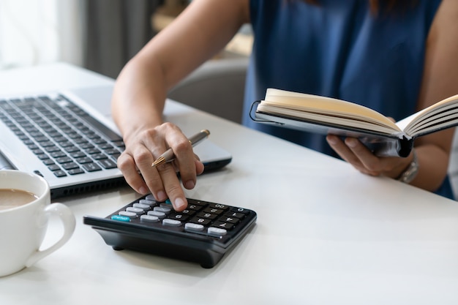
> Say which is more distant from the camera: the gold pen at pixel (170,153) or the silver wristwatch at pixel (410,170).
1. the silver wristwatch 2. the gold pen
1.
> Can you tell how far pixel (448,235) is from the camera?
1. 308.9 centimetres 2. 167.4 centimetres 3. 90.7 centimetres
3.
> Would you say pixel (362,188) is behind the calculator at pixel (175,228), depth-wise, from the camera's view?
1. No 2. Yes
2.
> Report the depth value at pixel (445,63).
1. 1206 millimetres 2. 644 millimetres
1.
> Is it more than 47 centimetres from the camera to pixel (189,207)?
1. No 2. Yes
2.
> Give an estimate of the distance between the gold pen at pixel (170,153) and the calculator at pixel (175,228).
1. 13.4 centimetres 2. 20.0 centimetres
1.
